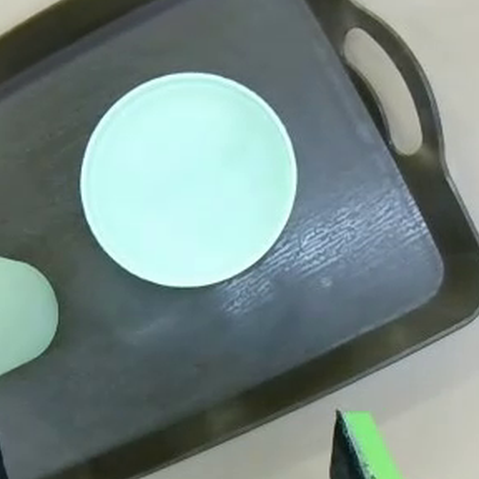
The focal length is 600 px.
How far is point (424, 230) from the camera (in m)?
0.349
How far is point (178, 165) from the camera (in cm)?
32.0
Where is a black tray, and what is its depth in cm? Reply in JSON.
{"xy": [153, 375], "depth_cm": 36.6}
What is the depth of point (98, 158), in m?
0.320
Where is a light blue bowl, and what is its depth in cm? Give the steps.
Pixel: (187, 163)
Opposite edges: (82, 180), (295, 180)
Apparent span = 295 − 82 = 213 px
Real span ≈ 11.4 cm
Depth = focal length × real span ÷ apparent span = 600 × 11.4 ÷ 213 = 32.1 cm
